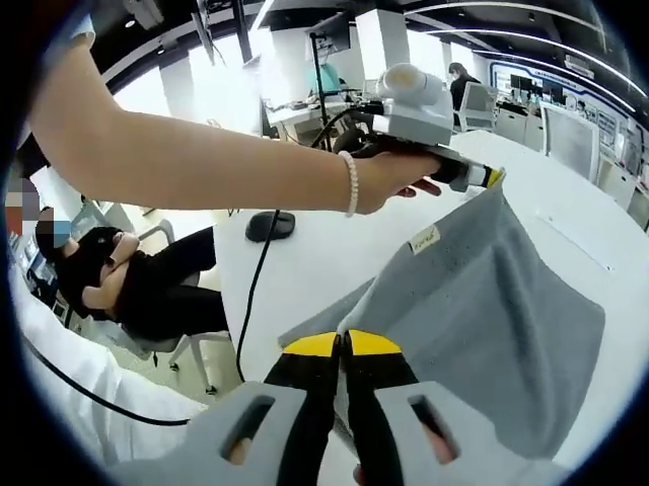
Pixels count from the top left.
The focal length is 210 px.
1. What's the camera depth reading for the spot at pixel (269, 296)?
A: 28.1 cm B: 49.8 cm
A
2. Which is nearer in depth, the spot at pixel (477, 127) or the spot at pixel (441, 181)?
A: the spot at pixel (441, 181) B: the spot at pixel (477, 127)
A
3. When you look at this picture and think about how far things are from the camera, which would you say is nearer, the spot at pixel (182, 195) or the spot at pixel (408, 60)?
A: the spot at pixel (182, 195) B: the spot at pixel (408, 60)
A
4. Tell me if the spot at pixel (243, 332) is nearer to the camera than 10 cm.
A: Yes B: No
B
